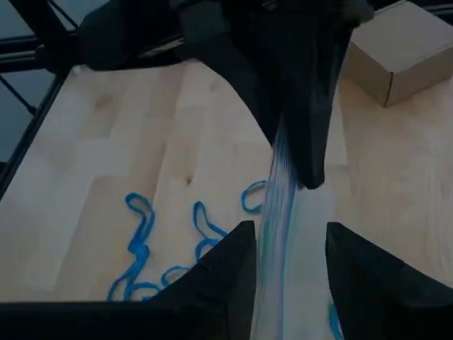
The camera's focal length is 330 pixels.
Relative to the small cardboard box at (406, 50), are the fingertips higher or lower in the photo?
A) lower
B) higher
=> A
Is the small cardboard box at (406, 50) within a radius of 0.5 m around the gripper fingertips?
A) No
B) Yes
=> B
